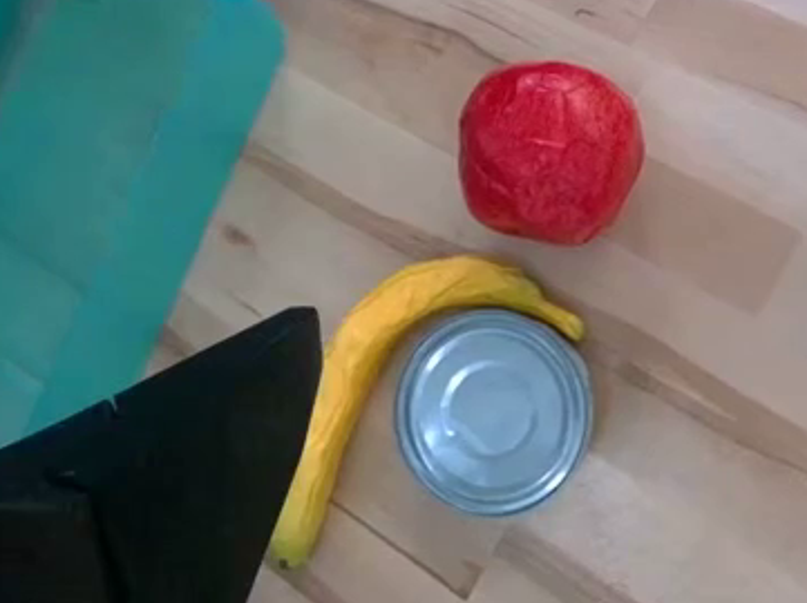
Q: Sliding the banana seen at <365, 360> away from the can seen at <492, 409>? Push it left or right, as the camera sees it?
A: left
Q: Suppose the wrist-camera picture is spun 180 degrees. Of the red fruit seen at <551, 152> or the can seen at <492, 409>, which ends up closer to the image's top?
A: the can
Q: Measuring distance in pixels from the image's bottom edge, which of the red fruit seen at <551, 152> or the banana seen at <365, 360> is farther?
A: the red fruit
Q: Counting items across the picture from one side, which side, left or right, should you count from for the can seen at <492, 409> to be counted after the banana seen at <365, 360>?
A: left
